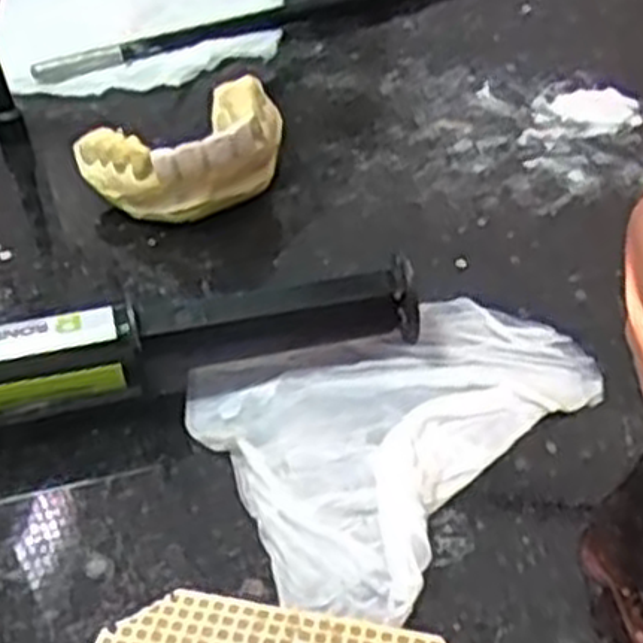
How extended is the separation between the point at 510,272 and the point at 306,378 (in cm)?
6.1

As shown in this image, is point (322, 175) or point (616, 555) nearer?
point (616, 555)

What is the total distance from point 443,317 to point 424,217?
0.138ft

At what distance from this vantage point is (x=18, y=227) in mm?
286

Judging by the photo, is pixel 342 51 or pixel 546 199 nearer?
pixel 546 199

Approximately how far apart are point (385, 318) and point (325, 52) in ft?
0.491

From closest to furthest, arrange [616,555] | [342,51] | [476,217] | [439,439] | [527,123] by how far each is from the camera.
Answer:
[616,555]
[439,439]
[476,217]
[527,123]
[342,51]

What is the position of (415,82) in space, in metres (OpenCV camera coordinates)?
(0.029, -0.075, 0.336)

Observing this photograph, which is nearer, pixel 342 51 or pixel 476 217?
pixel 476 217

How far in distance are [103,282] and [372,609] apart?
0.118m

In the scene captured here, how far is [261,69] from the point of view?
1.142 feet

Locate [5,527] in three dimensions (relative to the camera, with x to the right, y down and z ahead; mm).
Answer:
(-62, 40, 210)

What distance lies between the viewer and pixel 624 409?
0.224 meters

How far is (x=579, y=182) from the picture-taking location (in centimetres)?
29.1

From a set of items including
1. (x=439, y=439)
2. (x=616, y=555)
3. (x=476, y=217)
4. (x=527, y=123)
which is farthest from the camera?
(x=527, y=123)

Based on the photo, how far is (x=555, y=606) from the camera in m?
0.188

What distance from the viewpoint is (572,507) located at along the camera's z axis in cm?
20.5

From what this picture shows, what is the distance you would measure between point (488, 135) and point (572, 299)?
0.076 meters

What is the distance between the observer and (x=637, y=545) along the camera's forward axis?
7.76 inches

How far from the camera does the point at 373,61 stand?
0.347 m

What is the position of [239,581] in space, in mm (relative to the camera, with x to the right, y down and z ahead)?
(-15, 48, 197)

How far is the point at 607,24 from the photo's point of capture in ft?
1.185

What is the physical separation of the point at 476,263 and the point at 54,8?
7.80 inches
